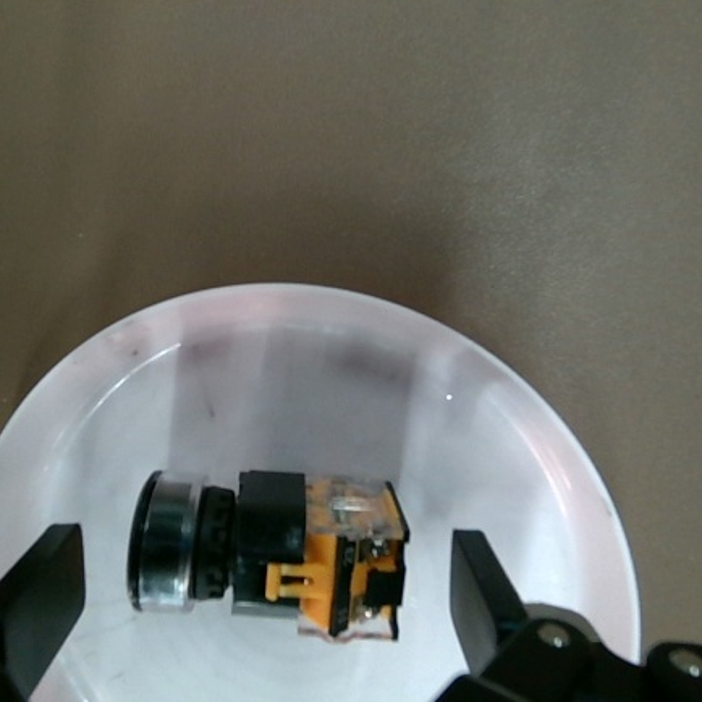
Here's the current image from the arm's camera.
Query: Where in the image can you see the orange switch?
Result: (x=272, y=557)
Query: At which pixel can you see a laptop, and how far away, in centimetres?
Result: I don't see a laptop.
